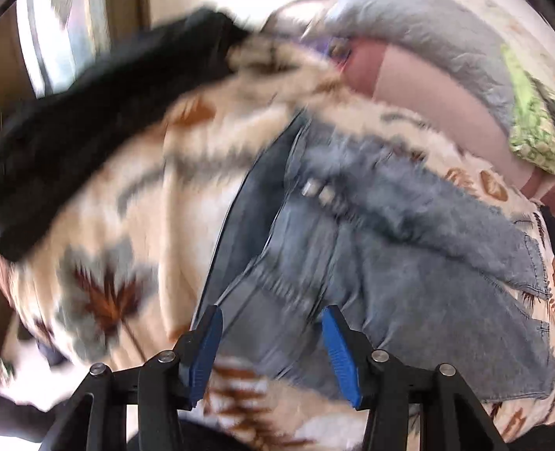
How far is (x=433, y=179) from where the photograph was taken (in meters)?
0.34

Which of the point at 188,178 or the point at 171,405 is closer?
the point at 171,405

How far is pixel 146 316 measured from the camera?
6.97 inches

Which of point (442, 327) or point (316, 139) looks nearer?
point (442, 327)

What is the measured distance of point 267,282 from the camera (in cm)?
18.0

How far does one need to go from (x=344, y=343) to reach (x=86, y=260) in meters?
0.25

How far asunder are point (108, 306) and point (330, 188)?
0.796 ft

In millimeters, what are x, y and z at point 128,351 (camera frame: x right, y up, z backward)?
(-131, -108, -160)

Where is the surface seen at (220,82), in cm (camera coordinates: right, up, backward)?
(-11.1, 29.2, -41.6)

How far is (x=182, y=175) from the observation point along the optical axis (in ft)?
0.87

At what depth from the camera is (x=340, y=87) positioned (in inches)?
20.32

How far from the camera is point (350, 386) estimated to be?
6.5cm

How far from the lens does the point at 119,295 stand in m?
0.18

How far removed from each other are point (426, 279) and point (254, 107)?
0.35m

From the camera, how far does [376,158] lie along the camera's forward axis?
0.966 feet

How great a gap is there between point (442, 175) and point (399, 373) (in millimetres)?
450

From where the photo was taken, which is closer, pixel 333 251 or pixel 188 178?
pixel 333 251
